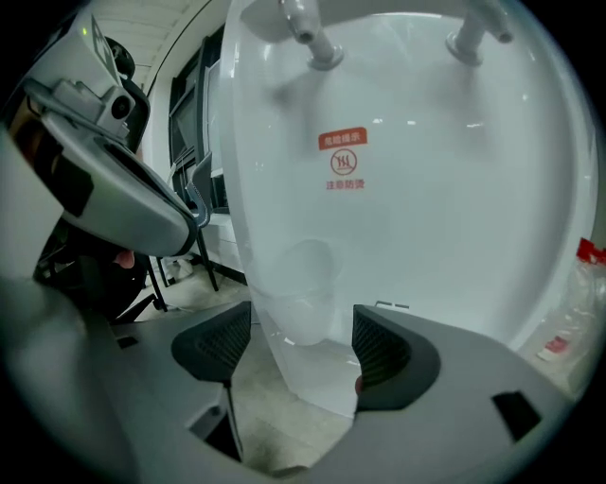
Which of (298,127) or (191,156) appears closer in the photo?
(298,127)

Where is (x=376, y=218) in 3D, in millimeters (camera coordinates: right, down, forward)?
(53, -13, 94)

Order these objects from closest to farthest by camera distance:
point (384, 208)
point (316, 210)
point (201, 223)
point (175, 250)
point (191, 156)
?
1. point (175, 250)
2. point (384, 208)
3. point (316, 210)
4. point (201, 223)
5. point (191, 156)

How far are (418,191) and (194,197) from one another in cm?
82.3

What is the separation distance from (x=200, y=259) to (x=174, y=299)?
44.7 cm

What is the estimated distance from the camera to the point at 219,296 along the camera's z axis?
758 millimetres

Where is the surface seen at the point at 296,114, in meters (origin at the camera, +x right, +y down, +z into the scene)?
(-0.004, -0.096, 0.091)

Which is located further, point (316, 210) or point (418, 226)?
point (316, 210)

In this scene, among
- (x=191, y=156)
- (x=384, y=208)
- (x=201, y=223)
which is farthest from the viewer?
(x=191, y=156)

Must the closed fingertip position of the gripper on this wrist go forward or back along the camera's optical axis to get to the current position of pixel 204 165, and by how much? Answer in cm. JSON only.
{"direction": "forward", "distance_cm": 49.6}

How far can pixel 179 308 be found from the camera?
66.3 cm

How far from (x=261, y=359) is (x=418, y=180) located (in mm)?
688

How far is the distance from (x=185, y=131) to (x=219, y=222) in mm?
1347

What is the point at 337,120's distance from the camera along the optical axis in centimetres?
8.0

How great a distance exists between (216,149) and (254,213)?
1.44 metres

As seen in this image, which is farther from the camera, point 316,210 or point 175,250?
point 316,210

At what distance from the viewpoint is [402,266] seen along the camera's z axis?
94 mm

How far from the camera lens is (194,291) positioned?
2.667 ft

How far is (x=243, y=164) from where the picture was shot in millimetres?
120

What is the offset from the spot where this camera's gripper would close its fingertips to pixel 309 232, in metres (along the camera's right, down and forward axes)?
(0.014, -0.058, 0.016)

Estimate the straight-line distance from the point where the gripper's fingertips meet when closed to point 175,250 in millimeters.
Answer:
89

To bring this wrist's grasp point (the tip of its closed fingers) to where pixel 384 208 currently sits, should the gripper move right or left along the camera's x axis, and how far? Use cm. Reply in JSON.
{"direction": "right", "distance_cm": 6.4}

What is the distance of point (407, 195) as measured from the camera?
80 millimetres

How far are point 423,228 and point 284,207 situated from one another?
11.0cm

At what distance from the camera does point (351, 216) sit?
0.10 meters

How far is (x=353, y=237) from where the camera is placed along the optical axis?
0.11 m

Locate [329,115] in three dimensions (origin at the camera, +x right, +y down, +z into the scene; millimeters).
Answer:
(19, -85, 81)
